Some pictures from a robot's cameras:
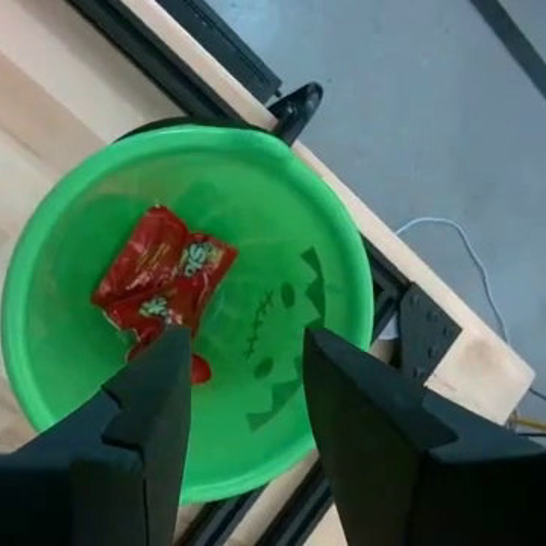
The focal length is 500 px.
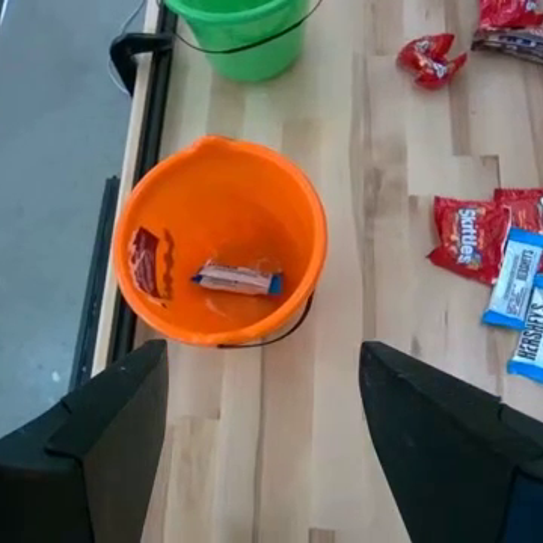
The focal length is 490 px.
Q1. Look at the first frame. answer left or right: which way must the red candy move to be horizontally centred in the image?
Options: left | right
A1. right

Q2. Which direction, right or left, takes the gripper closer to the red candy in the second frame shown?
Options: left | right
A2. right

